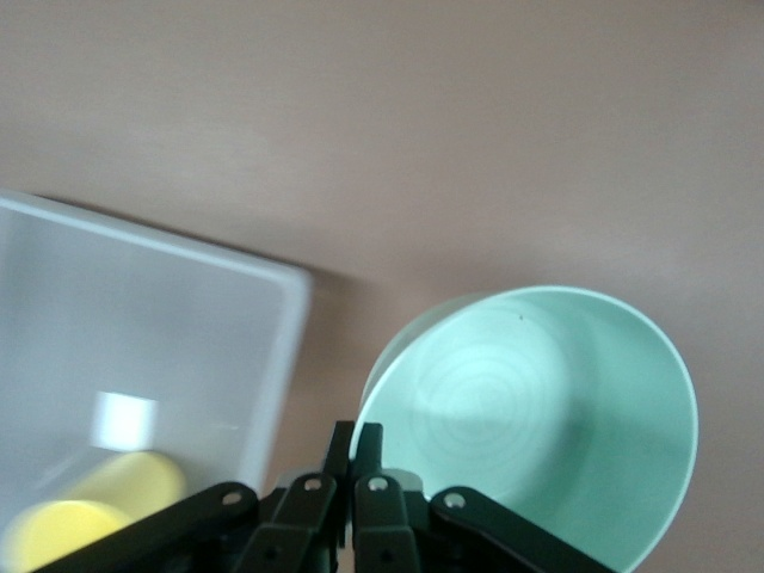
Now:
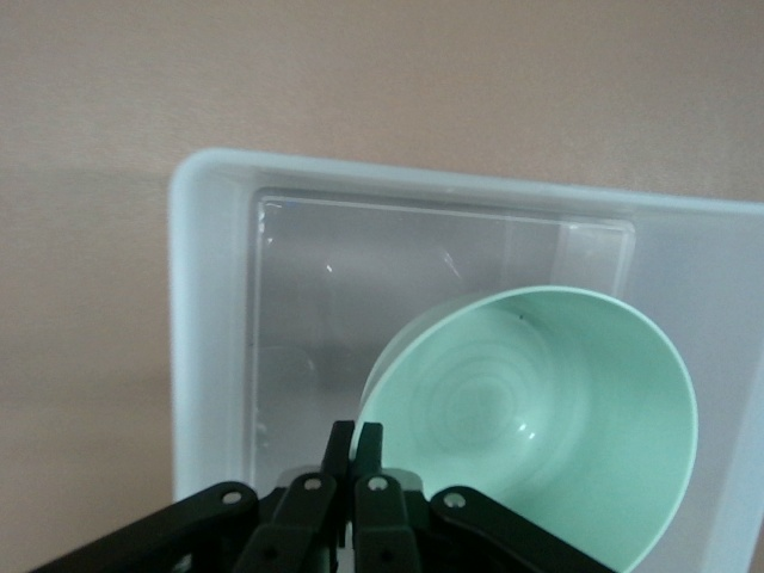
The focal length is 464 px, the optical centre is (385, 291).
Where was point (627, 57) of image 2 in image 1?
[315, 148]
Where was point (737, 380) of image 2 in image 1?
hidden
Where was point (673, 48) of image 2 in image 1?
[355, 147]
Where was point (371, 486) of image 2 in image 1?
on the gripper
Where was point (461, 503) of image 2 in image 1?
on the gripper
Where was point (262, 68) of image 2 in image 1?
[36, 115]
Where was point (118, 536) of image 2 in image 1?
on the gripper
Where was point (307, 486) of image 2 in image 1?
on the gripper
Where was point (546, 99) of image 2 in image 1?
[246, 169]
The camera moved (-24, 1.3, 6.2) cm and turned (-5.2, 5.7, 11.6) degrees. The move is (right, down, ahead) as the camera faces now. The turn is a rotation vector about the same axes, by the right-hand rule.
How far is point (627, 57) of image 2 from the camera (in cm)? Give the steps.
Same point in image 1: (315, 148)
Lens distortion: small
Corrected for the turn = (315, 148) rotated by (5.2, -5.7, -11.6) degrees = (231, 120)
Shift in x = 231 - 627 = -396 px
Pixels from centre = 231 - 385 = -154 px
Depth = (focal length * move right - pixels from centre * move ahead) / shift = (464 * (-24) - (-154) * 6.2) / (-396) = (-11136 - (-954.8)) / (-396) = -10181.2 / (-396) = 25.7 cm
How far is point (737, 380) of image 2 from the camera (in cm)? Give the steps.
Same point in image 1: hidden, so can't triangulate
Depth by eye ≈ 31.7 cm
